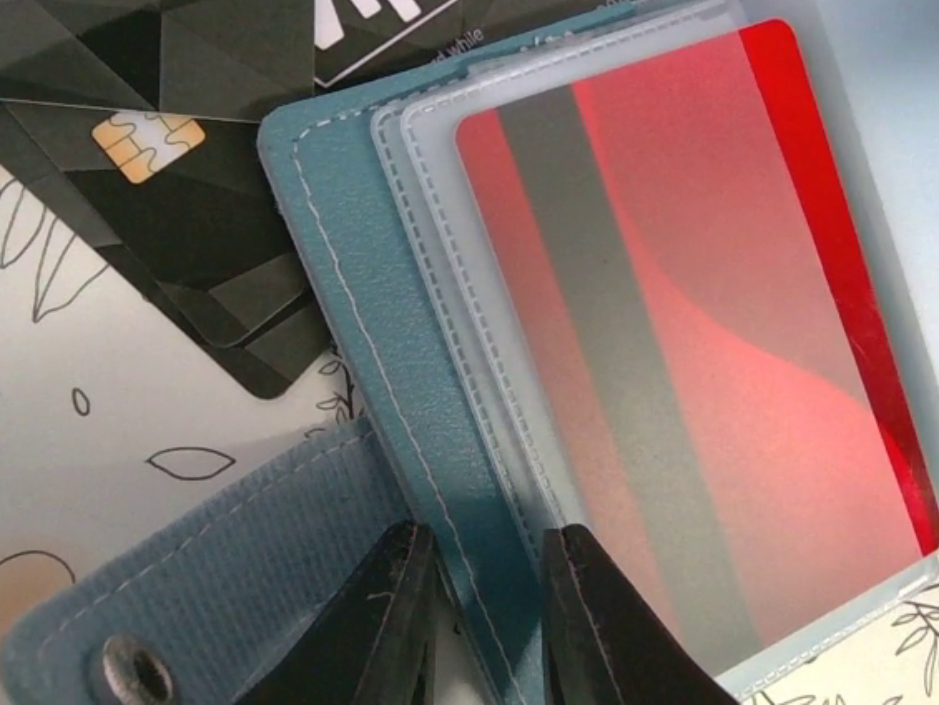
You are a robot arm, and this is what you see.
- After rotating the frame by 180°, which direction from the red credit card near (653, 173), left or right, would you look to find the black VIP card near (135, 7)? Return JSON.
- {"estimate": "right"}
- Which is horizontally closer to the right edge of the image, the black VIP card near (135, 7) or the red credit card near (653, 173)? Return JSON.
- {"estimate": "the red credit card"}
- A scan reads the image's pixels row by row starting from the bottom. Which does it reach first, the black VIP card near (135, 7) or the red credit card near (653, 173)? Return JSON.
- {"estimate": "the red credit card"}
